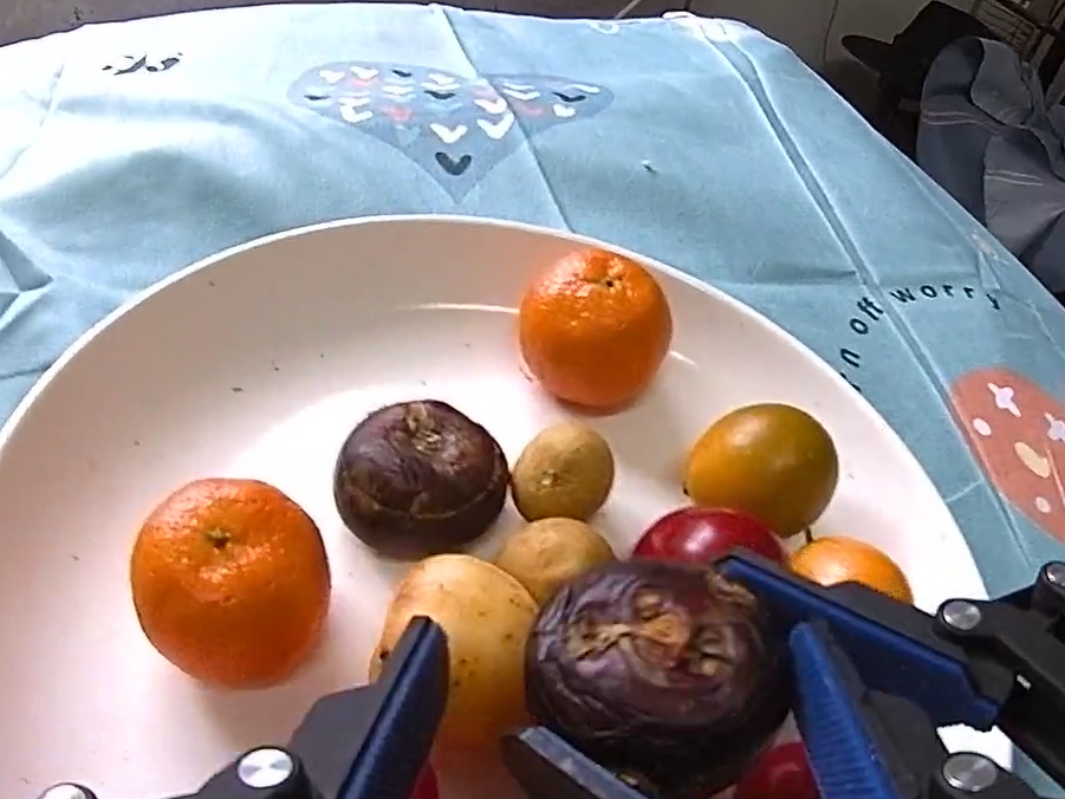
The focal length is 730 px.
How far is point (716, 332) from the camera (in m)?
0.23
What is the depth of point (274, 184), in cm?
23.7
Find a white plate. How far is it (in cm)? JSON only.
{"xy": [248, 362], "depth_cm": 18.5}
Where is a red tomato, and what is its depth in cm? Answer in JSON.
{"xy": [688, 532], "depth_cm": 15.8}
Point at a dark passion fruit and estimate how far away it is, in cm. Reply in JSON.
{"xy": [420, 479], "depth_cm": 16.3}
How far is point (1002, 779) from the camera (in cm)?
7.0
